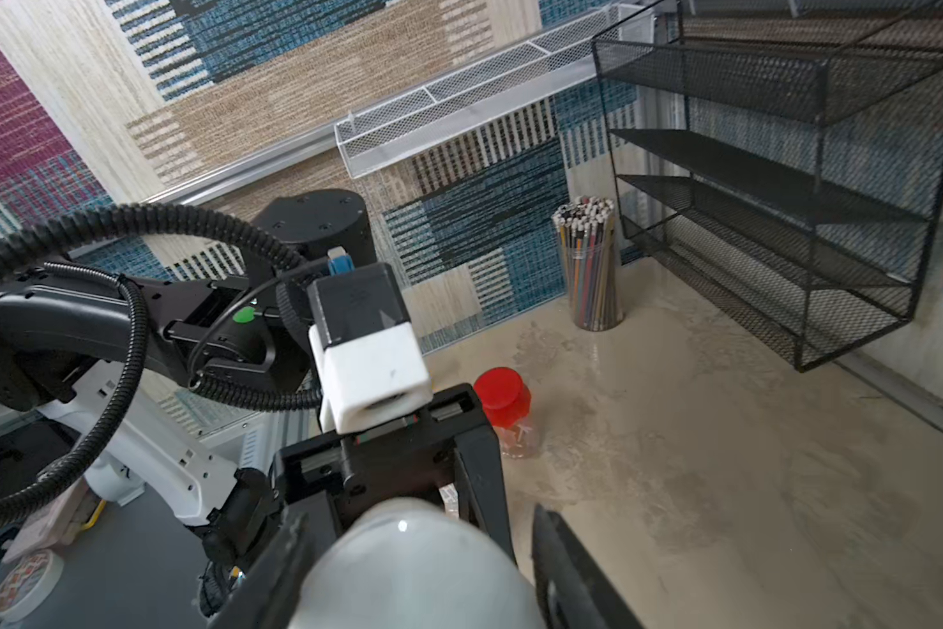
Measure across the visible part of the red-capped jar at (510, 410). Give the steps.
Real size ≈ 11.8 cm
Opposite edges: (492, 369), (530, 455)
Apparent size = √((530 - 492)² + (455 - 369)²) = 94 px
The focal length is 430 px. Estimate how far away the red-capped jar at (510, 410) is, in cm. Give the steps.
Distance = focal length × real size / apparent size = 430 × 11.8 / 94 = 54.0 cm
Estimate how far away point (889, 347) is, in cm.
50.0
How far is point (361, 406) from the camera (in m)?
0.135
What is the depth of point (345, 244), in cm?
22.1
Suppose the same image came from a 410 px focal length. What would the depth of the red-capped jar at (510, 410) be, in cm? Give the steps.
Distance = focal length × real size / apparent size = 410 × 11.8 / 94 = 51.5 cm
